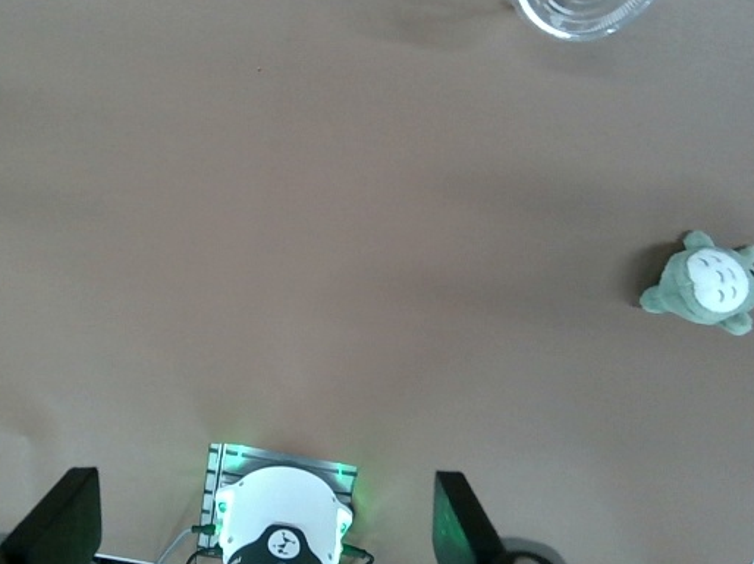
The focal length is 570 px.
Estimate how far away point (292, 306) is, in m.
0.641
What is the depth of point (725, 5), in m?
0.483
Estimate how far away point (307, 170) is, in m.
0.569
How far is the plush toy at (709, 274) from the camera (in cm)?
54.1
